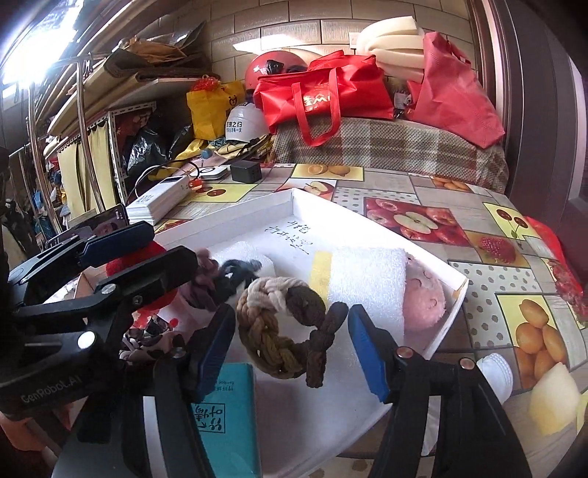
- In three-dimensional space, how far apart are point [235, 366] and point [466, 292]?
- Roughly 8.9in in a straight line.
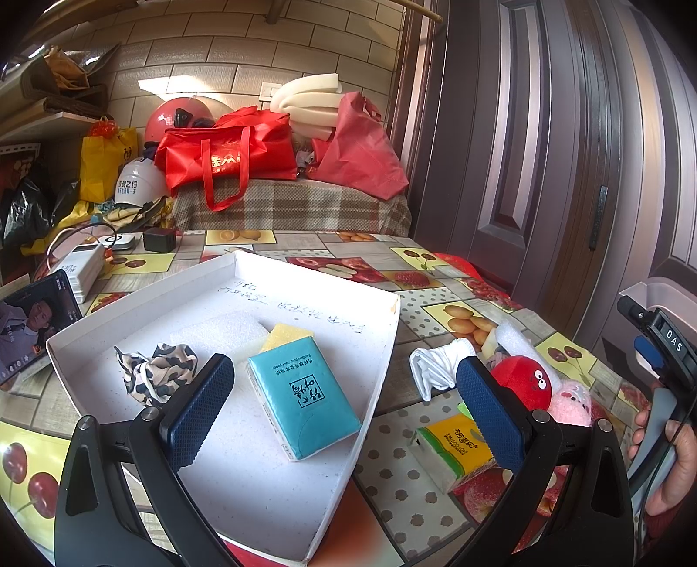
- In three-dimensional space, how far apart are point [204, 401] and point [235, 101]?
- Roughly 43.3in in a straight line.
